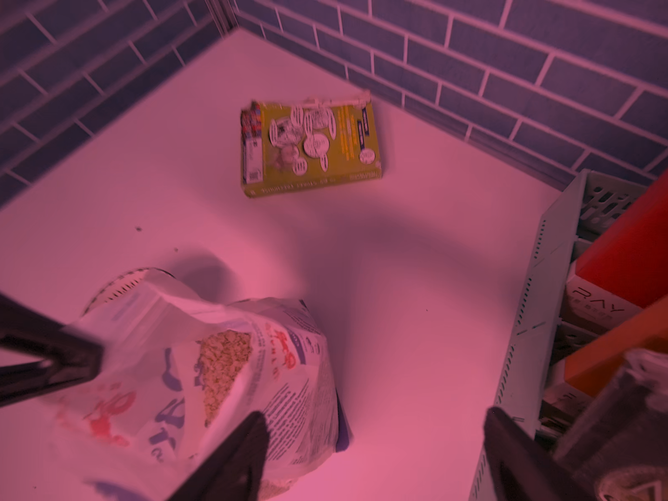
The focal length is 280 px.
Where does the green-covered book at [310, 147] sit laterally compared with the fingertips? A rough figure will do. 3 in to the left
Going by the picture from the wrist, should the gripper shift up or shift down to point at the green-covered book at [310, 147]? Up
